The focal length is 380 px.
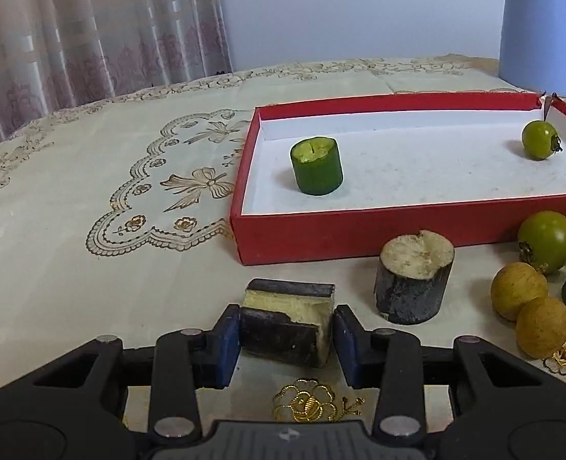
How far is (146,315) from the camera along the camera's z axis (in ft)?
0.636

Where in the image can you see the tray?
(394, 230)

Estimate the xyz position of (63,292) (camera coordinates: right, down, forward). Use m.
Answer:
(-0.140, 0.040, 0.216)

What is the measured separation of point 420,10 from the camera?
100.6 centimetres

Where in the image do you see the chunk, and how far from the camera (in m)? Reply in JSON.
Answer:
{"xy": [288, 321], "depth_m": 0.133}

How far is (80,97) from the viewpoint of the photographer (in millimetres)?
897

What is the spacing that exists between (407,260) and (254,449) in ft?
0.410

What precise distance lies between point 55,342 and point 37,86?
0.814 metres

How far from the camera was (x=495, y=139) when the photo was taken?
313 mm

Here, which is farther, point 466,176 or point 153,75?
point 153,75

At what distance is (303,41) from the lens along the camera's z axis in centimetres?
119.6

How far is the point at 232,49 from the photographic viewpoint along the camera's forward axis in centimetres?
129.7

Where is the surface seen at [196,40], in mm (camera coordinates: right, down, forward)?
(-307, -665, 1215)

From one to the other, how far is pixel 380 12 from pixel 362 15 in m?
0.060

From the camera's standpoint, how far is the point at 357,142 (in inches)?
12.99

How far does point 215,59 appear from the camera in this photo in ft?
4.274

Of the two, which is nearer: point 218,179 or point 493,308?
point 493,308

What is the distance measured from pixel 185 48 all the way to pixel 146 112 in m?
0.815

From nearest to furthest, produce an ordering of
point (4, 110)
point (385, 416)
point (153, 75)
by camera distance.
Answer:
point (385, 416), point (4, 110), point (153, 75)
